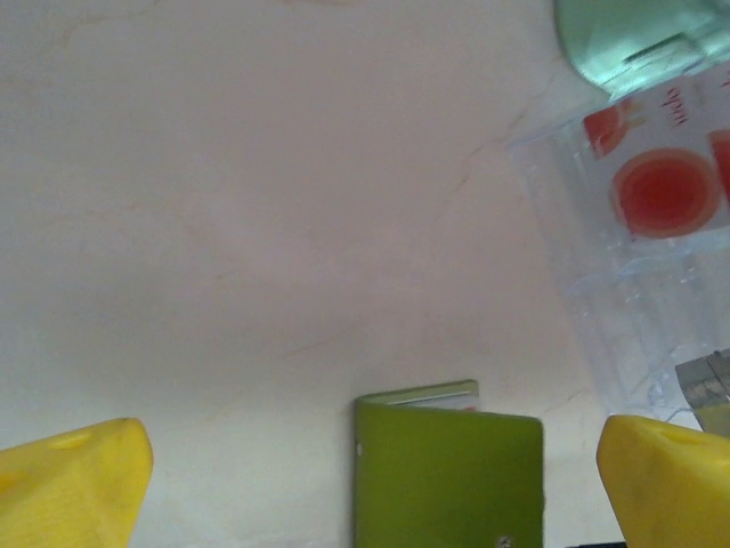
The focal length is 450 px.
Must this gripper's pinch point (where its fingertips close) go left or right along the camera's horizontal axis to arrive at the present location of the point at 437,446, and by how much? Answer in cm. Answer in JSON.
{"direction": "right", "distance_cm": 2.9}

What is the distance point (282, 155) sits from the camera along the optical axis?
202 millimetres

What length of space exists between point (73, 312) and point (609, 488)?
0.571ft

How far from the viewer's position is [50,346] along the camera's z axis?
158mm

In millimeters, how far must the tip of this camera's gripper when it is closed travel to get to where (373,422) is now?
114

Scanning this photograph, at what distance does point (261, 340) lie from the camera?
7.64 inches

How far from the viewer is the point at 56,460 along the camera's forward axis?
73 mm

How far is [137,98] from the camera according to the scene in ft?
0.57

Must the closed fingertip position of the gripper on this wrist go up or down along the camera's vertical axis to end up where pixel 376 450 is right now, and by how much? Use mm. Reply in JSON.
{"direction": "down", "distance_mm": 44}

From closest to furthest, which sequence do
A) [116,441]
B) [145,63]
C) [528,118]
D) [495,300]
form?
[116,441]
[145,63]
[495,300]
[528,118]

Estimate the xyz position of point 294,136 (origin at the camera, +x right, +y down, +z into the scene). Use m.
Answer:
(-0.032, -0.063, 0.205)

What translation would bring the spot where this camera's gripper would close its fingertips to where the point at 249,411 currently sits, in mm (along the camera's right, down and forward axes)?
(-51, 24, 96)

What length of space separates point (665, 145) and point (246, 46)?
0.23 meters

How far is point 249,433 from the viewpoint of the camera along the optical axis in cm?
18.9

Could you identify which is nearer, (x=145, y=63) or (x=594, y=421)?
(x=145, y=63)

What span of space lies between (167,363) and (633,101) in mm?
269

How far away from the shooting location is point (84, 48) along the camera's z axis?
0.17 m

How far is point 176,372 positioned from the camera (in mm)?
177

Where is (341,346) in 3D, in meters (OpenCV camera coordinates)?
(-0.011, 0.034, 0.212)

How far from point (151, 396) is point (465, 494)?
0.440ft

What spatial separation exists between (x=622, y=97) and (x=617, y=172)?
4.3cm

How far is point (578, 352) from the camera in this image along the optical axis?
0.954 ft

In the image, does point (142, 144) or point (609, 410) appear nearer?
point (142, 144)

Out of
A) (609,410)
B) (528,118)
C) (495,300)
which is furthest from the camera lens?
(609,410)

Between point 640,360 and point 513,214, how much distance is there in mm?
155

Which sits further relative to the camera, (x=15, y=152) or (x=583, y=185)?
(x=583, y=185)

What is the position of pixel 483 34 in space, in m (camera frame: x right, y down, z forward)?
(0.070, -0.141, 0.264)
